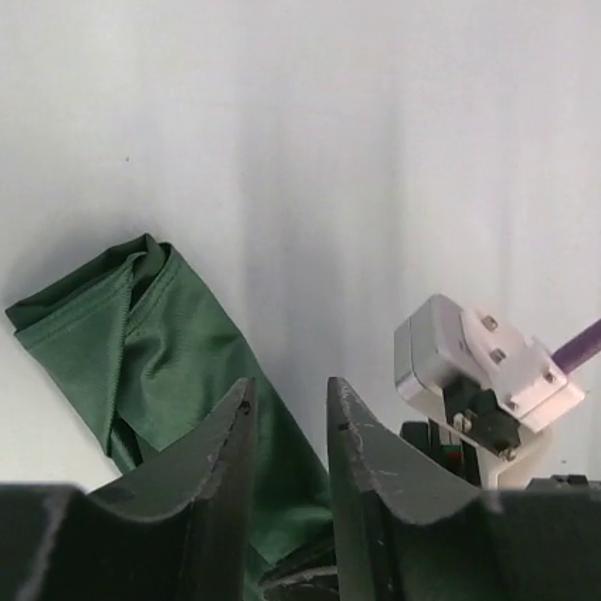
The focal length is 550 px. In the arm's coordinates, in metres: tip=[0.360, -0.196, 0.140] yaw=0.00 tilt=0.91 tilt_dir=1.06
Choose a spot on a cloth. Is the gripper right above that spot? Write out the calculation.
Cloth: at (139, 345)
Going straight down, the gripper lands at: (160, 343)
Offset right in the picture ≈ -0.009 m
Offset up in the picture ≈ 0.000 m
Picture right, in the arm's axes = (cos(yaw), sin(yaw)) = (cos(0.00), sin(0.00)) = (1.000, 0.000)
Picture up, in the arm's axes = (-sin(yaw), cos(yaw)) = (0.000, 1.000)
Move = offset right × picture right + offset up × picture up = -0.009 × (1.000, 0.000) + 0.000 × (0.000, 1.000) = (-0.009, 0.000) m
New position = tip + move = (0.360, -0.196) + (-0.009, 0.000) = (0.351, -0.196) m
Length of the move = √((-0.009)² + 0.000²) = 0.009 m
Lined up (within 0.02 m)? 0.009 < 0.02, so yes
